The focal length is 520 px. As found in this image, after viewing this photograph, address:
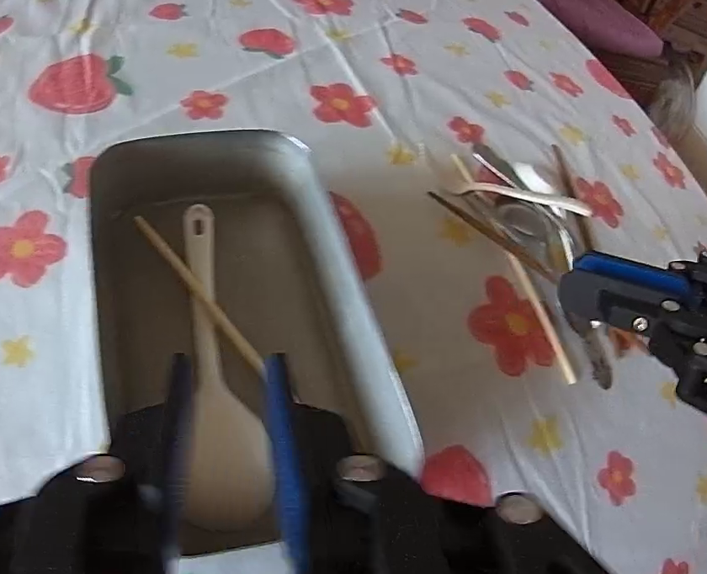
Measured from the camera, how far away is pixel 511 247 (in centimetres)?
35.6

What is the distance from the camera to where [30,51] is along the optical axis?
0.34 metres

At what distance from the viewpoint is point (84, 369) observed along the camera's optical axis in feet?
0.76

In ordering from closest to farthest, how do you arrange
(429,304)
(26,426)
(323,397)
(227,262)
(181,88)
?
(26,426) → (323,397) → (227,262) → (429,304) → (181,88)

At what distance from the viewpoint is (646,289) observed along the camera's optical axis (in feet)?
0.58

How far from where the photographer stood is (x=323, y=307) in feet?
0.95

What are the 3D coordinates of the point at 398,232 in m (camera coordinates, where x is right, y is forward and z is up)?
(0.030, 0.337, 0.035)

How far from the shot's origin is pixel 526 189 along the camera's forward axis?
1.284 ft

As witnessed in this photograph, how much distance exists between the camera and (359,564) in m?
0.07

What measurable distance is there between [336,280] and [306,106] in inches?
7.05

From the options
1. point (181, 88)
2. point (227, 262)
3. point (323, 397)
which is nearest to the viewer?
point (323, 397)

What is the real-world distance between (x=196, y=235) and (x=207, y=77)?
0.17 metres

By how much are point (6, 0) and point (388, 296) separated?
0.47 m

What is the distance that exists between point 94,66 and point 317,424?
0.38 meters

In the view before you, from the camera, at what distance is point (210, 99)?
0.36m

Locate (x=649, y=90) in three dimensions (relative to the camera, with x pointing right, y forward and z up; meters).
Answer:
(0.851, 1.191, 0.497)

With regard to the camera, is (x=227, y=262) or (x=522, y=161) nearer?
(x=227, y=262)

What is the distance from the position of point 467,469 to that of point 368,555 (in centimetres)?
21.5

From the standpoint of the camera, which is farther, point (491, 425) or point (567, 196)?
point (567, 196)

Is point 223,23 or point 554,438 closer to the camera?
point 554,438

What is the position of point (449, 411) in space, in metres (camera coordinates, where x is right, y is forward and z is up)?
(0.055, 0.280, -0.069)

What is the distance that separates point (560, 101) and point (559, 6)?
593 mm

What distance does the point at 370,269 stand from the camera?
0.31 meters
